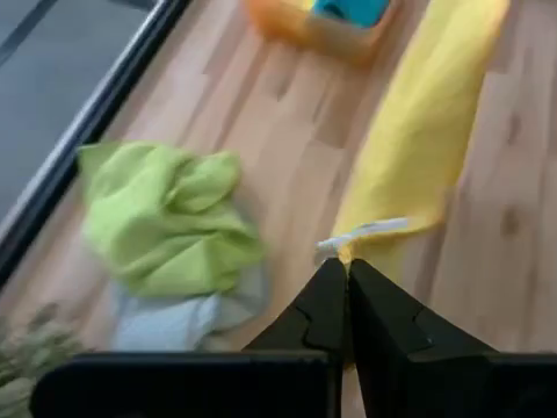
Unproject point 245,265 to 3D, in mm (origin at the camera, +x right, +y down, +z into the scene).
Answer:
(-30, 54, 362)

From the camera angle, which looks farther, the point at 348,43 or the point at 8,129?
the point at 8,129

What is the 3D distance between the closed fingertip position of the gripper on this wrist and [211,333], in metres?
0.276

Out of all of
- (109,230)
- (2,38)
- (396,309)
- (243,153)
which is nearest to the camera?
(396,309)

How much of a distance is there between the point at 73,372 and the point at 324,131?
42.3cm

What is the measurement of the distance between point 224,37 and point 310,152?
8.23 inches

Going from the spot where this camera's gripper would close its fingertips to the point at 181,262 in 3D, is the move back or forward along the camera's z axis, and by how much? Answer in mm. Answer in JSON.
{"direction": "forward", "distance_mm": 230}

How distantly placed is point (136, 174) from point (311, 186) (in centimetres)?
19.0

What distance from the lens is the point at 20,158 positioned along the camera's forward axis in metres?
1.529

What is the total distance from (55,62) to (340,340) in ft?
6.598

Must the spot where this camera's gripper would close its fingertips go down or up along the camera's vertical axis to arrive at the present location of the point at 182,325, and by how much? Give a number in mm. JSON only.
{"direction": "down", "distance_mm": 79}

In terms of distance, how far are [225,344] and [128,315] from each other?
0.092 metres

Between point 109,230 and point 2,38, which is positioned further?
point 2,38

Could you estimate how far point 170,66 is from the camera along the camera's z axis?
496mm

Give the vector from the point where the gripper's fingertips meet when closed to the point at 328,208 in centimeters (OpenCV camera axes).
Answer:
(3.4, -2.1, 29.5)

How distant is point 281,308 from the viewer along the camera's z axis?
370 millimetres

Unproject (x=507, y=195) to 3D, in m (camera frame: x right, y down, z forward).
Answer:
(0.252, -0.015, 0.388)

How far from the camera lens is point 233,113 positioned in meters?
0.461

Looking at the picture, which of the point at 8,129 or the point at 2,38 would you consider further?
the point at 2,38

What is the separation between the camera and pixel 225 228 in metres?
0.364

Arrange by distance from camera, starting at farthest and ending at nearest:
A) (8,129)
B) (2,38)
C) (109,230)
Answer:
(2,38)
(8,129)
(109,230)

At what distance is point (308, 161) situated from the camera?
16.80 inches

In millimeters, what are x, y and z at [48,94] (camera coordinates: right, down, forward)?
(-941, -470, 1642)

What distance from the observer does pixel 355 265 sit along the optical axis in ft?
0.319

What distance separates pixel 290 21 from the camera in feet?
1.510

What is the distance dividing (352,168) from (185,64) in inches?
10.13

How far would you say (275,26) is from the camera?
0.482 meters
